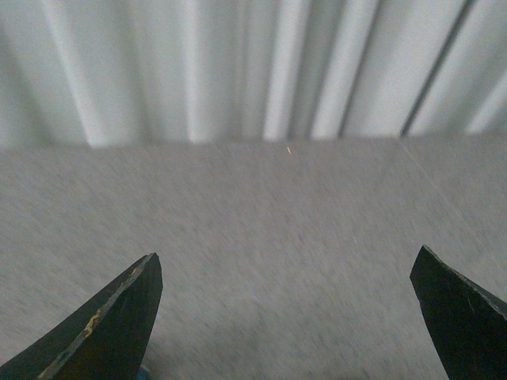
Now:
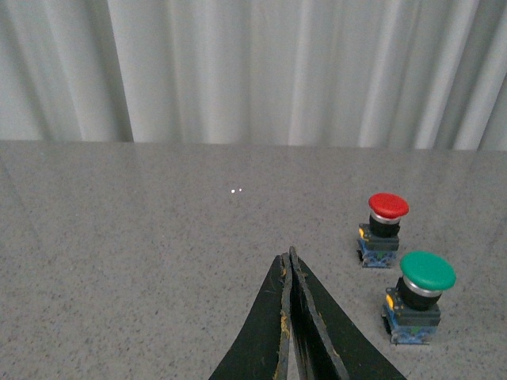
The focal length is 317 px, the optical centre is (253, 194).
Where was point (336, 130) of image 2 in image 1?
[157, 119]
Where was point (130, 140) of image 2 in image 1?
out of view
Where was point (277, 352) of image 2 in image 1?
on the gripper
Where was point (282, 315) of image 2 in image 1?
on the gripper
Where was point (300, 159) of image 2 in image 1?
[99, 171]
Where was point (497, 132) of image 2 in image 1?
[359, 116]
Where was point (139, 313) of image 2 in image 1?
out of view
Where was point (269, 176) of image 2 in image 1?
[33, 216]
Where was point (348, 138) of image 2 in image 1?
[177, 128]
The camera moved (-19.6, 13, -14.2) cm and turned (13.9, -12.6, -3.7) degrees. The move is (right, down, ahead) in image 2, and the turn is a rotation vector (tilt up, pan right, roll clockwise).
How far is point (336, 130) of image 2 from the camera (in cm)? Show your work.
Match in image 1: (157, 119)
Lens distortion: small
Corrected for the turn = (157, 119) rotated by (-13.9, 12.6, 3.7) degrees = (234, 195)
Parallax in x = 234 - 336 = -102 px
Pixels from centre = 234 - 253 = -19 px
Depth = (focal length × move right - pixels from centre × move ahead) / parallax = (317 × (-19.6) - (-19) × (-14.2)) / (-102) = (-6213.2 - 269.8) / (-102) = -6483 / (-102) = 63.6 cm
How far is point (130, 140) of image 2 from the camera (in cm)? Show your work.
Match in image 1: out of view, so can't triangulate
Estimated depth ≈ 67.8 cm
